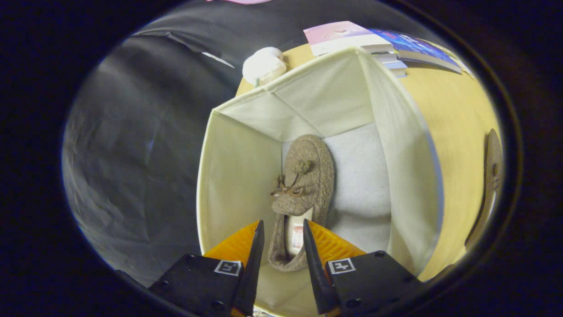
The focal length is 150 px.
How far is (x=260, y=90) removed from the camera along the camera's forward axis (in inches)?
5.14

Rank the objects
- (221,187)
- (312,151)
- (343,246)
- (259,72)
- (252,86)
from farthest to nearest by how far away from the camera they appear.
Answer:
(252,86)
(259,72)
(312,151)
(221,187)
(343,246)

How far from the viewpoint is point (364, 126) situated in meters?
0.205

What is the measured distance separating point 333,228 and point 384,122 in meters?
0.193

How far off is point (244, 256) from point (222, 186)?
113 millimetres

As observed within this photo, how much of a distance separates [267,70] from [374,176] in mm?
384

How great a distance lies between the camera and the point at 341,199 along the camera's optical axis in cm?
21.0

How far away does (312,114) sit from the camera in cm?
17.6

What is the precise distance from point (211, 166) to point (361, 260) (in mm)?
177

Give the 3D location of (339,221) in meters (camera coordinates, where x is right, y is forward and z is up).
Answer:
(0.091, 0.205, -0.112)

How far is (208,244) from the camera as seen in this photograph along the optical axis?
0.448ft

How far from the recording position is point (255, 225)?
131 millimetres

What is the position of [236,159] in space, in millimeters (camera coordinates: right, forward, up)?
(-61, 196, -2)

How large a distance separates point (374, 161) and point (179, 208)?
598 mm

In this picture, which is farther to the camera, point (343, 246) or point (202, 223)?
point (202, 223)

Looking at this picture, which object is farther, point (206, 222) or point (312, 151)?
point (312, 151)

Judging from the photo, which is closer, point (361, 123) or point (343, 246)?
point (343, 246)

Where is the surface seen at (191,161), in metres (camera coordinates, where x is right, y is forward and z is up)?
(-0.332, 0.487, -0.007)

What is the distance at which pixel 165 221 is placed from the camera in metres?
0.374

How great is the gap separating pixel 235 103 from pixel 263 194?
155 millimetres

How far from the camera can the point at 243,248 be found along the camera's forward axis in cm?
8.7

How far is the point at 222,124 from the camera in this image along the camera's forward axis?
0.597 ft

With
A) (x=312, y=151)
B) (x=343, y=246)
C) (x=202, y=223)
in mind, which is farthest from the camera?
(x=312, y=151)
